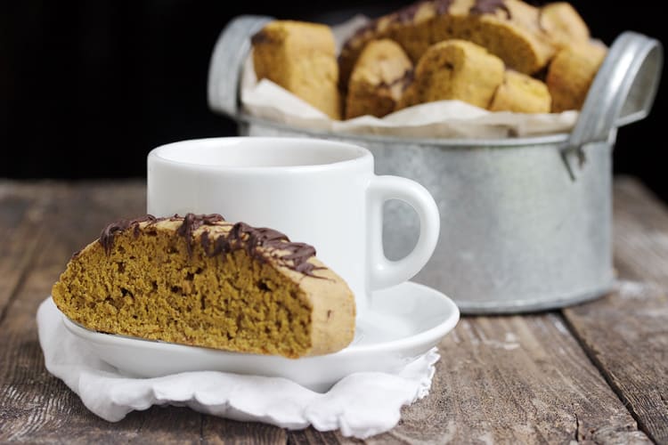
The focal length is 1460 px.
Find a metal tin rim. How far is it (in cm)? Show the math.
Location: (424, 141)
Edge pixels: (237, 117), (563, 144)
Span in the image = sqrt((563 - 237)^2 + (144 - 117)^2) = 327 px
Physical span: about 16.2 cm
Depth = focal length * physical span / span in the image = 1460 * 16.2 / 327 = 72.3 cm
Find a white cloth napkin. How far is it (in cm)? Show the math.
Location: (233, 390)
Edge pixels: (48, 368), (426, 393)
Span in the image = sqrt((426 - 48)^2 + (393 - 368)^2) = 379 px
Physical span: about 14.2 cm
Depth = focal length * physical span / span in the image = 1460 * 14.2 / 379 = 54.7 cm
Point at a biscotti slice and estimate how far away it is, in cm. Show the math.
Location: (207, 288)
Edge pixels: (66, 270), (354, 310)
Span in the image = sqrt((354 - 66)^2 + (310 - 270)^2) = 291 px
Physical span: about 10.9 cm
Depth = focal length * physical span / span in the image = 1460 * 10.9 / 291 = 54.7 cm
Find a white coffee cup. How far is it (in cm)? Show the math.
Location: (297, 198)
Edge pixels: (150, 156), (435, 241)
Span in the image = sqrt((435 - 150)^2 + (241 - 156)^2) = 297 px
Physical span: about 12.0 cm
Depth = focal length * physical span / span in the image = 1460 * 12.0 / 297 = 59.0 cm
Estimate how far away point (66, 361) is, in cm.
60.3
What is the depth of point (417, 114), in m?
0.726
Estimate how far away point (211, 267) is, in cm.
54.9
